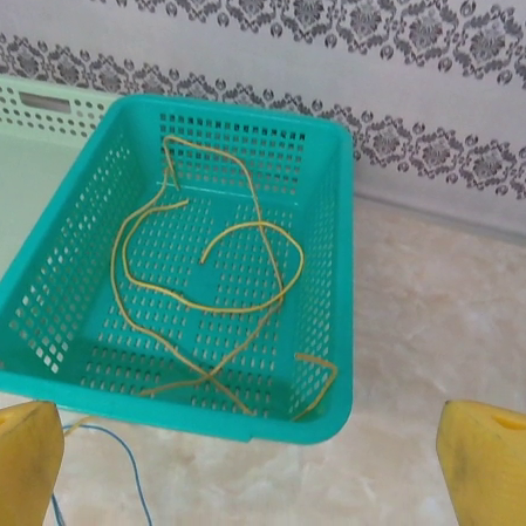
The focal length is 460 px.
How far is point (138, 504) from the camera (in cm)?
34.5
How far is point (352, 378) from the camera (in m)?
0.310
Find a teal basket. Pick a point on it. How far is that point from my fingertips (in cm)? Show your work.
Where the fingertips would meet: pixel (251, 423), depth ≈ 9.3 cm
Teal basket: pixel (52, 337), depth ≈ 38.4 cm
Forward = object depth - fingertip depth = 38.4 - 9.3 = 29.1 cm
Right of the fingertips ≈ -16.5 cm
Down from the fingertips ≈ 3.8 cm
Total distance = sqrt(forward^2 + right^2 + down^2) = sqrt(29.1^2 + (-16.5)^2 + 3.8^2) = 33.7 cm
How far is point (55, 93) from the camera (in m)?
0.554
